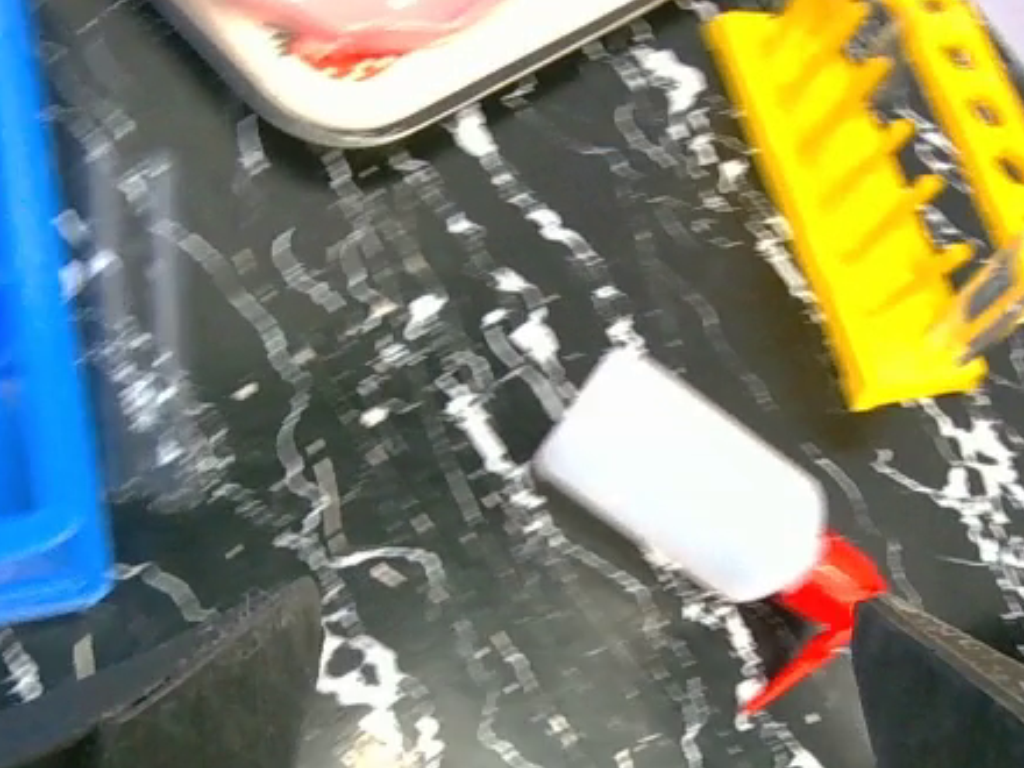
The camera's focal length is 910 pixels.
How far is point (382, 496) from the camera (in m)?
0.35
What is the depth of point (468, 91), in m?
0.41
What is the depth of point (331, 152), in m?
0.39
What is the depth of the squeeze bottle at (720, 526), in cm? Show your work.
Real size: about 14.9 cm
Opposite edges: (589, 378), (832, 653)
Size in the image = sqrt((832 - 589)^2 + (653 - 378)^2) = 367 px
Distance from the camera = focal length * real size / size in the image = 910 * 14.9 / 367 = 36.9 cm
